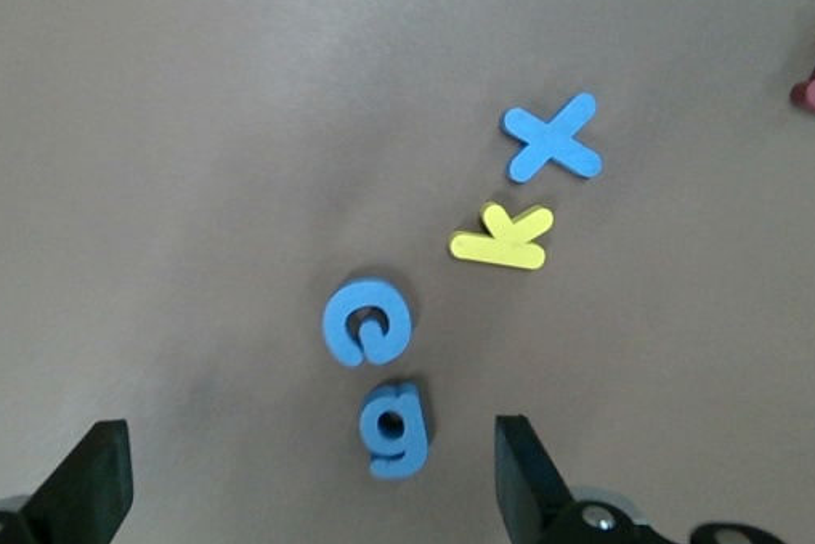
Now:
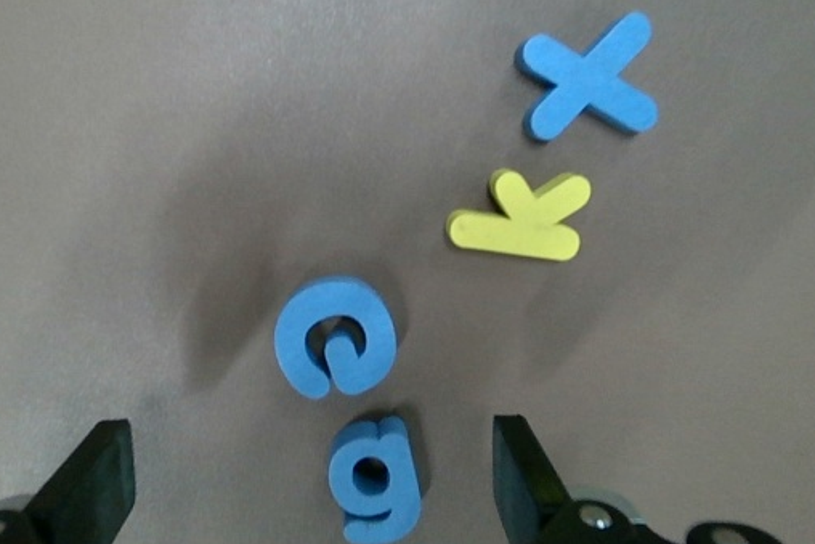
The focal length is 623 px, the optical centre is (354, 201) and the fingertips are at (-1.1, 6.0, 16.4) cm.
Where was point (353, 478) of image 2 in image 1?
[377, 427]
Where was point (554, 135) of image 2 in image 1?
[527, 179]
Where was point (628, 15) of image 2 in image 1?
[579, 94]
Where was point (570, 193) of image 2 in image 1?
[538, 220]
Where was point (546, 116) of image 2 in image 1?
[521, 165]
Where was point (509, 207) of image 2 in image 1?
[494, 230]
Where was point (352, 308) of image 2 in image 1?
[379, 301]
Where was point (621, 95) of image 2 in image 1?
[575, 151]
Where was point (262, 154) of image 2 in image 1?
[316, 187]
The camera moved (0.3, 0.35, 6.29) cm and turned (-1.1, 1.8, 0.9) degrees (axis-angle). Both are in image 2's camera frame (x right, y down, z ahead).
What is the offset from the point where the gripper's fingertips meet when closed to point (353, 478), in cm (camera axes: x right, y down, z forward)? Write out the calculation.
Match in image 1: (377, 427)
Lens distortion: small
With the camera's turn undone = (377, 427) rotated by (1.1, -1.8, -0.9) degrees = (361, 413)
Parallax in y = 413 − 478 = -65 px
Pixels from centre = 413 − 201 = 212 px
Depth = (focal length × move down − pixels from centre × move ahead) ÷ parallax = (623 × 0.35 − 212 × 6.29) ÷ (-65) = (218.05 − 1333.48) ÷ (-65) = -1115.43 ÷ (-65) = 17.2 cm
Right of the camera = (x − centre x) × depth ÷ focal length = (353 − 354) × 17.2 ÷ 623 = 0.0 cm
Down from the camera = (y − centre y) × depth ÷ focal length = (478 − 201) × 17.2 ÷ 623 = 7.6 cm
From the fingertips = (right, down, depth) − fingertips = (0.0, 7.6, 17.2) − (-1.1, 6.0, 16.4) = (1.1, 1.6, 0.8) cm
Between the fingers? maybe
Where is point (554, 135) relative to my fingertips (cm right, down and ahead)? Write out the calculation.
Match in image 1: (527, 179)
Lens distortion: small
With the camera's turn undone = (527, 179) rotated by (1.1, -1.8, -0.9) degrees = (506, 165)
Parallax in x = 506 − 554 = -48 px
Pixels from centre = 506 − 354 = 152 px
Depth = (focal length × move right − pixels from centre × move ahead) ÷ parallax = (623 × 0.3 − 152 × 6.29) ÷ (-48) = (186.9 − 956.08) ÷ (-48) = -769.18 ÷ (-48) = 16.0 cm
Right of the camera = (x − centre x) × depth ÷ focal length = (554 − 354) × 16.0 ÷ 623 = 5.1 cm
Down from the camera = (y − centre y) × depth ÷ focal length = (135 − 201) × 16.0 ÷ 623 = -1.7 cm
From the fingertips = (right, down, depth) − fingertips = (5.1, -1.7, 16.0) − (-1.1, 6.0, 16.4) = (6.2, -7.7, -0.4) cm
Between the fingers? no
